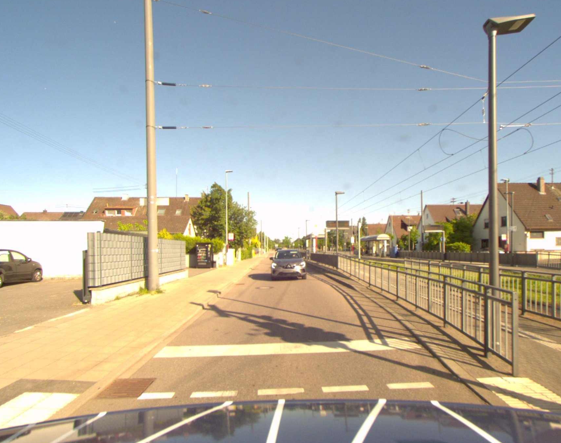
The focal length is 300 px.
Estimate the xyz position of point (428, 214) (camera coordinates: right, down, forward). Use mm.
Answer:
(28533, -1187, 57865)

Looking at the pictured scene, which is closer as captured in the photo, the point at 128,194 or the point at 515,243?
the point at 515,243

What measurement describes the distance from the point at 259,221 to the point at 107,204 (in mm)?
27987

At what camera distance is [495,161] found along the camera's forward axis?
4.08 m

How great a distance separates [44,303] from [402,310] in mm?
10169

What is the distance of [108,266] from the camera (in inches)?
326

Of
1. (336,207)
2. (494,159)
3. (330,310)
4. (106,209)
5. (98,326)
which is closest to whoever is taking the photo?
(494,159)

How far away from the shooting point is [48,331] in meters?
5.64

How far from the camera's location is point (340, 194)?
18.2 meters

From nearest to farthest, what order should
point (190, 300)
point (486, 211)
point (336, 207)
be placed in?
1. point (190, 300)
2. point (336, 207)
3. point (486, 211)

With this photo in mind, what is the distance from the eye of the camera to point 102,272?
795 cm

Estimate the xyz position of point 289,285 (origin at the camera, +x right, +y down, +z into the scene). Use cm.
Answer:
(39, 297, 1348)

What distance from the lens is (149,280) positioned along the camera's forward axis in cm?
979

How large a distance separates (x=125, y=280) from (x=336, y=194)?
12.6 metres

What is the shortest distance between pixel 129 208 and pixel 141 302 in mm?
44049

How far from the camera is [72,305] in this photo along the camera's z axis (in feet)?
27.6

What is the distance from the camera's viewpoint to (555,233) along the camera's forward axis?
34.9 m

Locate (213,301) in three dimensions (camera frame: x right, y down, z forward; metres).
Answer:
(-2.16, 2.56, 9.36)

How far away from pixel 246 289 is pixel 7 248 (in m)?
12.1

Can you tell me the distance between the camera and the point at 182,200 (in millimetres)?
51475

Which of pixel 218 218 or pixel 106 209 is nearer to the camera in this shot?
pixel 218 218

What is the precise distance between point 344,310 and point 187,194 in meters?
48.0

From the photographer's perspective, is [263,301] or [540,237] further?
[540,237]
